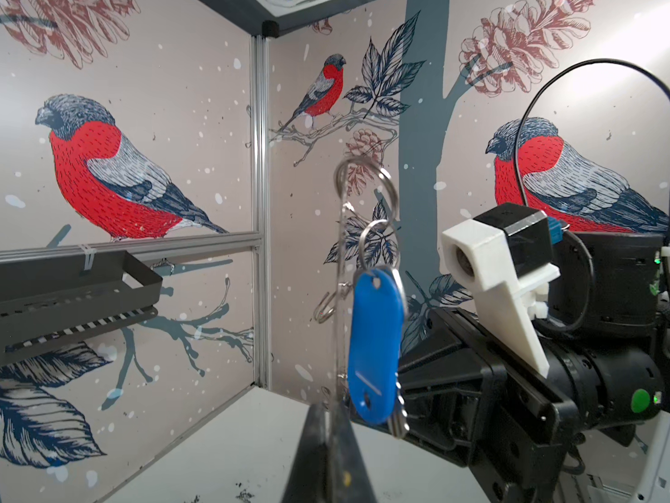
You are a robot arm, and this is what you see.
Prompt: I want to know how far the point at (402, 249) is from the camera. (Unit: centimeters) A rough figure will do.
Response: Roughly 72 cm.

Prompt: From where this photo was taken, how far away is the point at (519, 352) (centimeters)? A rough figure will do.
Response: About 19 cm.

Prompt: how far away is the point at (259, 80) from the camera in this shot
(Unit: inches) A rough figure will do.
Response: The depth is 33 in.

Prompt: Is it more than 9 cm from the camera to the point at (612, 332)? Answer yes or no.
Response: yes

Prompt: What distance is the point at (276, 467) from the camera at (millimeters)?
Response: It's roughly 627 mm from the lens.

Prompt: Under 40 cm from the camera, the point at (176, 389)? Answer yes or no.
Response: no

